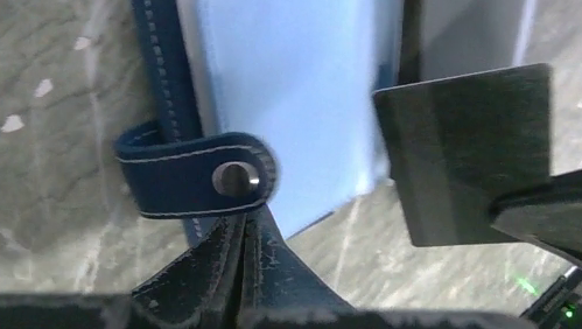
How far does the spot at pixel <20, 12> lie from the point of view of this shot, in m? That's 0.102 metres.
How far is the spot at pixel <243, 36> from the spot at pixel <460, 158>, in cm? Roughly 9.4 centimetres.
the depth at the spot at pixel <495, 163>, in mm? That's 178 millimetres.
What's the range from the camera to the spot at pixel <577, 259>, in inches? Roughly 7.6 inches.
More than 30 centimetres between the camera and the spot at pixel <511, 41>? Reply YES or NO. NO.
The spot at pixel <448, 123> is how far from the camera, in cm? About 16.8 centimetres.
